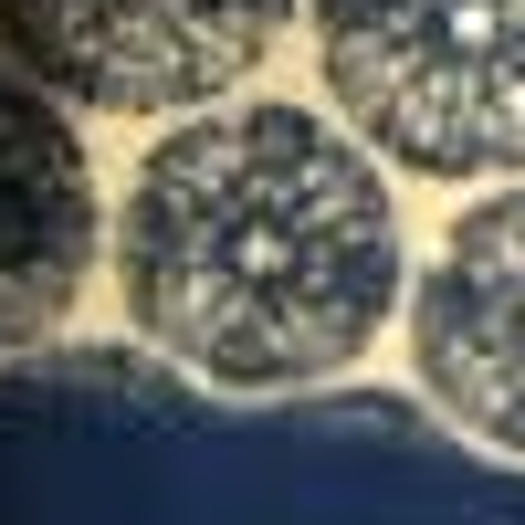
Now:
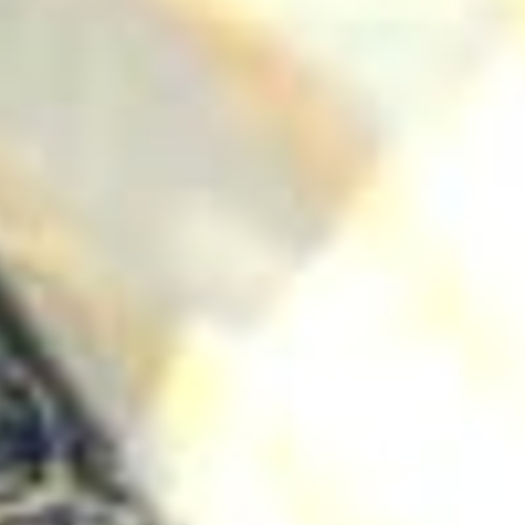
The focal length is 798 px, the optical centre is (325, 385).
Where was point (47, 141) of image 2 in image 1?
out of view
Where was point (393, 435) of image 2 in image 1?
out of view
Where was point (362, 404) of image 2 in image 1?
out of view
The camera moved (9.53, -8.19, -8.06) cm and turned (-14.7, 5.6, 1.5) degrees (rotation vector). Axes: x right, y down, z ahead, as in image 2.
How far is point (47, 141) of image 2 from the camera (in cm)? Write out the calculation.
In image 1: out of view, so can't triangulate
Depth by eye ≈ 16.2 cm
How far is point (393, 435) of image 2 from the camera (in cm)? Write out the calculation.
In image 1: out of view, so can't triangulate
Depth by eye ≈ 22.7 cm
